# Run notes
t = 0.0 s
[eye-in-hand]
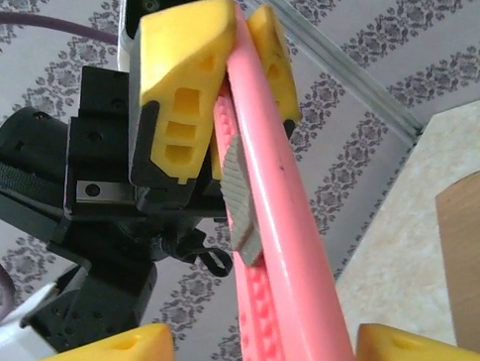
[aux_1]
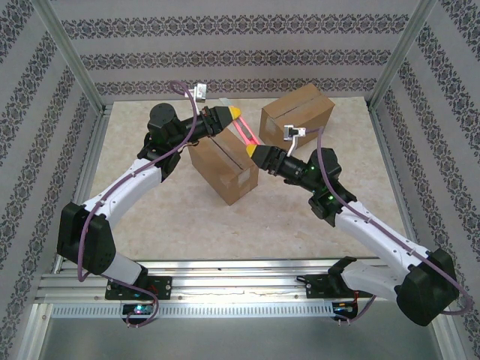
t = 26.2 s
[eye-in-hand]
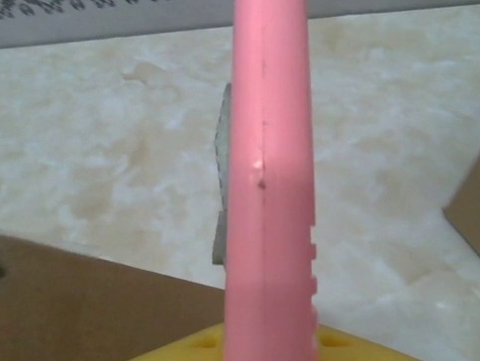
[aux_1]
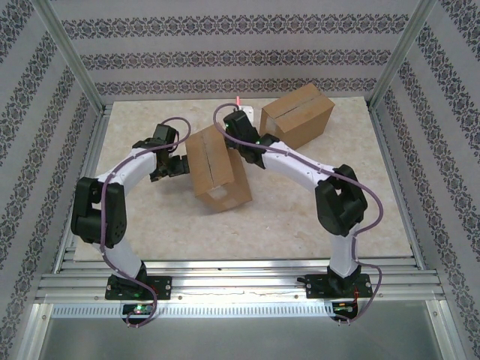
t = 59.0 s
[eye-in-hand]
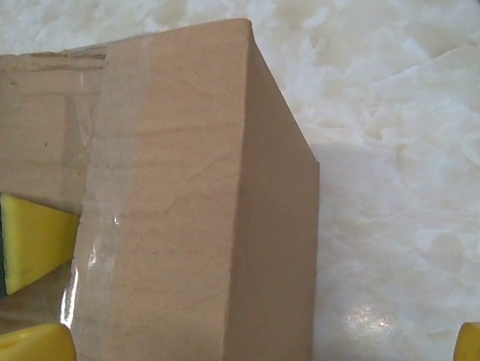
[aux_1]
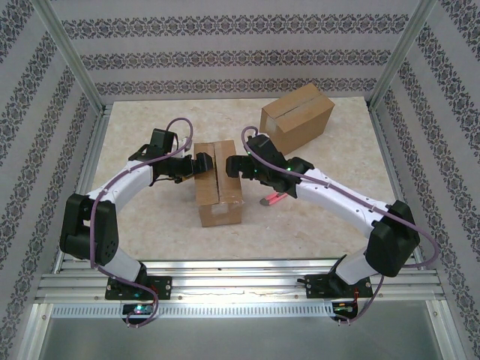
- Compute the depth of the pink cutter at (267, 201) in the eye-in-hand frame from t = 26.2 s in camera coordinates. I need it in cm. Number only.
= 5
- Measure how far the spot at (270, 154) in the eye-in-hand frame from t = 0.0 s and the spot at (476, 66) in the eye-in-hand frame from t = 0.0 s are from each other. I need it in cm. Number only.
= 69
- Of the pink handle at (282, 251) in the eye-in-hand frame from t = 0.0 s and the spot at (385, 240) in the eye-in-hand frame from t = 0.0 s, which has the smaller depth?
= pink handle at (282, 251) in the eye-in-hand frame from t = 0.0 s
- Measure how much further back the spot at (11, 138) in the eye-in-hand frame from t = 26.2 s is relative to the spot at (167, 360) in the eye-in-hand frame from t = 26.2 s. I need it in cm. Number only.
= 33
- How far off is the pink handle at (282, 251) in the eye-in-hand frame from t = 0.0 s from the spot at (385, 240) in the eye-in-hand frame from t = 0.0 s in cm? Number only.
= 65
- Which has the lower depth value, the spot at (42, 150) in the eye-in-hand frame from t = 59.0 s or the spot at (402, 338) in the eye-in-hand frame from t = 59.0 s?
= spot at (42, 150) in the eye-in-hand frame from t = 59.0 s
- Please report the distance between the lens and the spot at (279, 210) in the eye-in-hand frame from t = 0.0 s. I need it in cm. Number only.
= 8
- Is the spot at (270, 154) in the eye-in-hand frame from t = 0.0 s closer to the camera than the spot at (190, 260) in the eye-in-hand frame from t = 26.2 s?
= yep
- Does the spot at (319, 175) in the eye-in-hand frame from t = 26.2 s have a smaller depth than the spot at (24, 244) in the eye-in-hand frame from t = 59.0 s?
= nope
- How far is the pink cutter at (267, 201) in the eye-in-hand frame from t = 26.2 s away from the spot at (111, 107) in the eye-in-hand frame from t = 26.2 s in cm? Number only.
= 37
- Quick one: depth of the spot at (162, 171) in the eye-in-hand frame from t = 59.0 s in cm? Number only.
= 14
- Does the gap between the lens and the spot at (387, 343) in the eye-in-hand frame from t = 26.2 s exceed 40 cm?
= nope
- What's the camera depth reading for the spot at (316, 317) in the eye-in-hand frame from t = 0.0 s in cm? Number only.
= 7
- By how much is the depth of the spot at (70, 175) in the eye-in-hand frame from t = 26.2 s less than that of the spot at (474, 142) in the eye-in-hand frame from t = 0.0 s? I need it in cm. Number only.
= 27
